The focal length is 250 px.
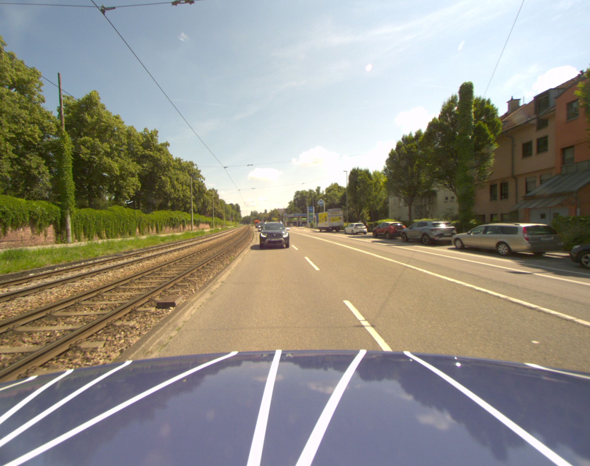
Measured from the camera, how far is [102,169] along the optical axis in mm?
23211

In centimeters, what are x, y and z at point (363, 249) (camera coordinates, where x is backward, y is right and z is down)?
(-1447, 382, 90)

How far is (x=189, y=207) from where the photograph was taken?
5197 cm

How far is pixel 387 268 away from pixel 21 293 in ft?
34.9

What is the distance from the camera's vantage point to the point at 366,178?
1438 inches

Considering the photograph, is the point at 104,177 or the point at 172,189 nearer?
the point at 104,177

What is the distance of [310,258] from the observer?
36.7 feet

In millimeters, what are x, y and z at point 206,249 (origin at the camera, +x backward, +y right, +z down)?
(-15248, -5576, 1043)

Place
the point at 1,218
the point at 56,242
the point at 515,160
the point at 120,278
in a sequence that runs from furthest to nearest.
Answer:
the point at 515,160 → the point at 56,242 → the point at 1,218 → the point at 120,278

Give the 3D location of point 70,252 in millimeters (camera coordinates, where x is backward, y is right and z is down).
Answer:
(-11207, -10704, 933)

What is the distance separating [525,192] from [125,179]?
3661 centimetres

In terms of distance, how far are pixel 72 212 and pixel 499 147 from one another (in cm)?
3178

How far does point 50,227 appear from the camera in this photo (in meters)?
16.4

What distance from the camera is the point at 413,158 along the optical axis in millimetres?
26385

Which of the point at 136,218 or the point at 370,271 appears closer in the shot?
the point at 370,271

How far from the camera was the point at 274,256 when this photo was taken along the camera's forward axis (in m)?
12.0

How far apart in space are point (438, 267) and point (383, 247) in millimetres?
6871

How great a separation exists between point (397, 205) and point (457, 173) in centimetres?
2035

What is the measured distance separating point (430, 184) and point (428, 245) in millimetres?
7314

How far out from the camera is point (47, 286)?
6.80 meters

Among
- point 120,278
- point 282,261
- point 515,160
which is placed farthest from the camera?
point 515,160

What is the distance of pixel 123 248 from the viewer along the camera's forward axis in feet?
46.2

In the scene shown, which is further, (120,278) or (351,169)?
(351,169)
